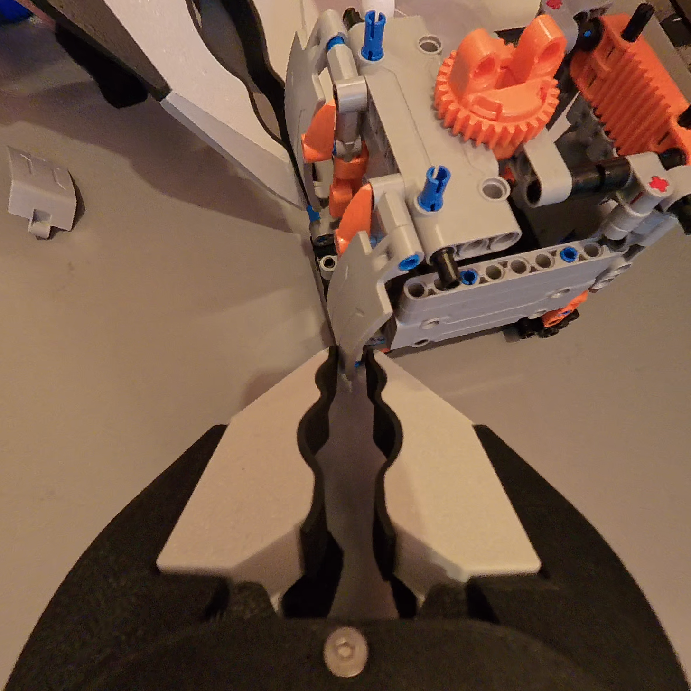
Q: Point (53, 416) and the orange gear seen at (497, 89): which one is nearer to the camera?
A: orange gear seen at (497, 89)
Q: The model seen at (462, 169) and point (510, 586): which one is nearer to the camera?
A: point (510, 586)
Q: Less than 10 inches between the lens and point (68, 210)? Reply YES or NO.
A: YES
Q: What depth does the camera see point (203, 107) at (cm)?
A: 14.1
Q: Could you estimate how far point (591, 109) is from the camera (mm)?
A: 123
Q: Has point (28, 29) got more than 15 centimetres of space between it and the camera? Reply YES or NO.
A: YES
